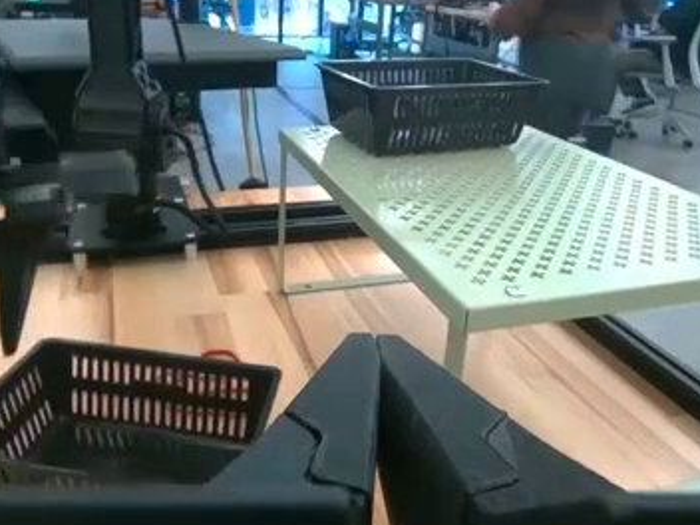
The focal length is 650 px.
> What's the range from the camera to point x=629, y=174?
Along the camera's viewing axis, point x=629, y=174 is 46.4cm out.
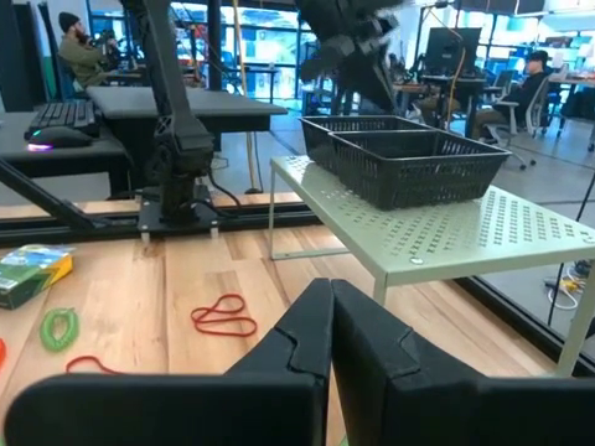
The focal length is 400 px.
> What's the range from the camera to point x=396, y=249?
Along the camera's viewing axis, point x=396, y=249 is 30.2cm out.
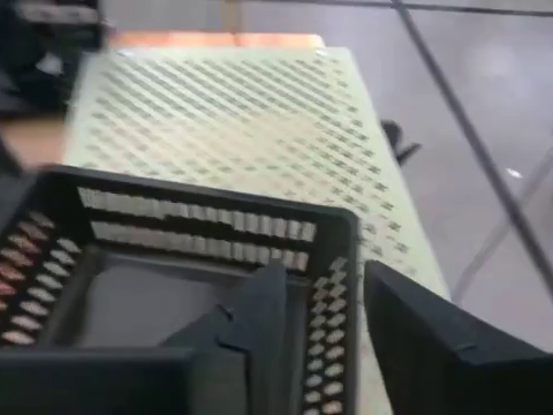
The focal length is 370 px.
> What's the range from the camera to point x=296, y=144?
Along the camera's viewing axis, point x=296, y=144 is 27.1cm out.
